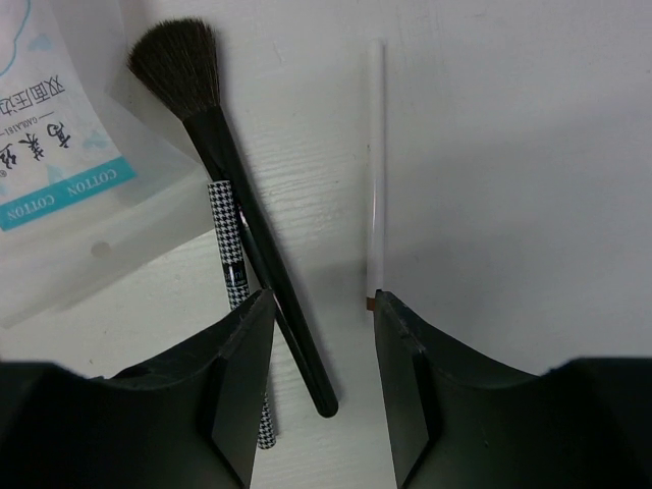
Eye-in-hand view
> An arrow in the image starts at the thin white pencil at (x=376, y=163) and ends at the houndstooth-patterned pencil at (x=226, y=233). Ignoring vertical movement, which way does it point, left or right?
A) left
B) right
A
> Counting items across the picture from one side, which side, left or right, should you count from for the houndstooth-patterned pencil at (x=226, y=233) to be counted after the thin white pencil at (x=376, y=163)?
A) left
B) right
B
